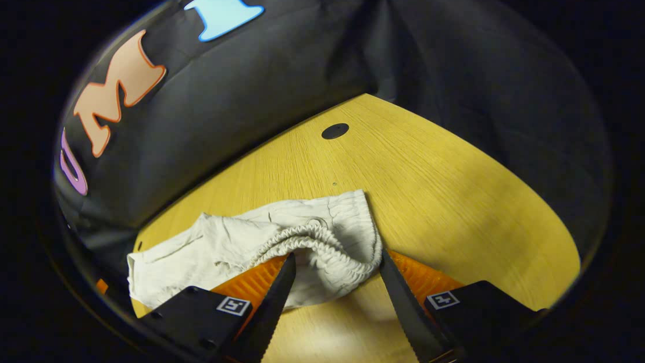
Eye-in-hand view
Say the depth of point 300,45. Use a full sentence.
The image puts point 300,45 at a depth of 27 centimetres.
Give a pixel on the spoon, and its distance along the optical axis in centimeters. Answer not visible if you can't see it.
not visible
Looking at this photo, what's the depth of point 411,127? Use a full sentence.
As far as I can tell, point 411,127 is 24 centimetres from the camera.
